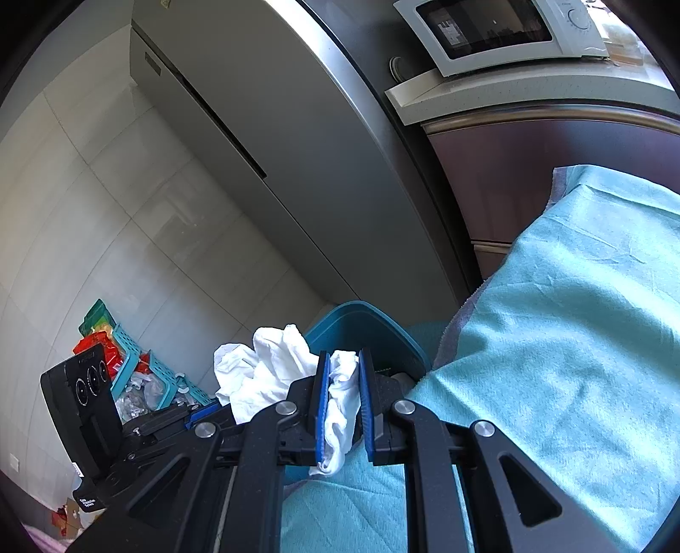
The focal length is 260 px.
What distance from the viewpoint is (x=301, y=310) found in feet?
4.85

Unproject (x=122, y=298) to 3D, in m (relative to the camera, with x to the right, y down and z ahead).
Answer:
(-1.008, 0.018, 0.880)

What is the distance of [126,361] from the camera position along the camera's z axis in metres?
0.72

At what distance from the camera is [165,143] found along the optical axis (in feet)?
2.84

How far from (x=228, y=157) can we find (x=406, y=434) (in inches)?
40.01

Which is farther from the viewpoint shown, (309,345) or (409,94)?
(409,94)

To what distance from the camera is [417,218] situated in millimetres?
544

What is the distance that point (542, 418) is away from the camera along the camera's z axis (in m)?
0.09

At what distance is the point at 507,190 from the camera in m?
0.42

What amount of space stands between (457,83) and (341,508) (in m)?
0.67

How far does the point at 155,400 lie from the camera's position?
82.3 centimetres

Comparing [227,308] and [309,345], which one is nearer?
[309,345]

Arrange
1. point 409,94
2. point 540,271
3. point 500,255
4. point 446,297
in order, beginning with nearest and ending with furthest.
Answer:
point 540,271
point 409,94
point 500,255
point 446,297

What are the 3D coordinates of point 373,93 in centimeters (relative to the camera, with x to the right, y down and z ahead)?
(6.3, -40.8, 41.3)

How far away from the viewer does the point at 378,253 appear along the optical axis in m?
0.77

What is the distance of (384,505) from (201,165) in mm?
1353

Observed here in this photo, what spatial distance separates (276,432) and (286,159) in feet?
2.35

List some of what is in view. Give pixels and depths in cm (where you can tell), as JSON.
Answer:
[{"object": "bin", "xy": [366, 332], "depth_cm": 33.5}, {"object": "teal cloth", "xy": [574, 340]}]
